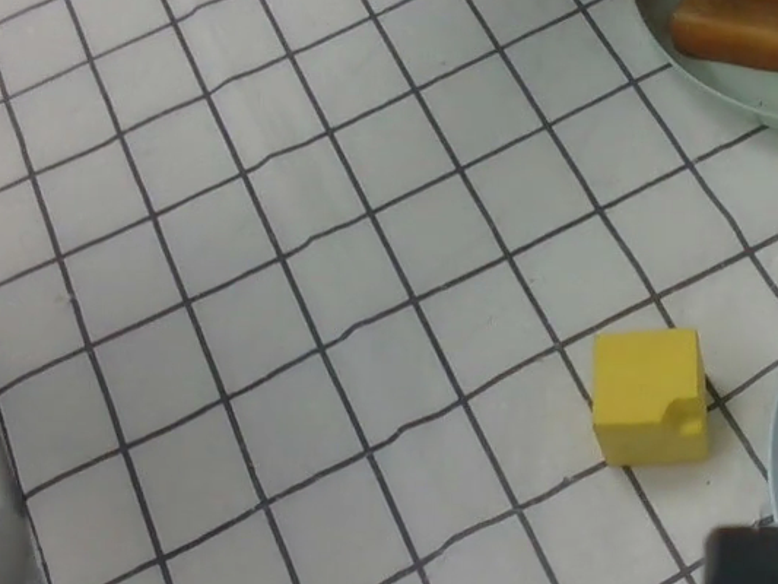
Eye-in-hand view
Camera-to-yellow cube at (650, 374) range? Use meters. Roughly is fine.
Answer:
0.44 m
For a two-finger grasp, how wide is the yellow cube at (650, 374)? Use meters. Roughly is fine.
Answer:
0.04 m
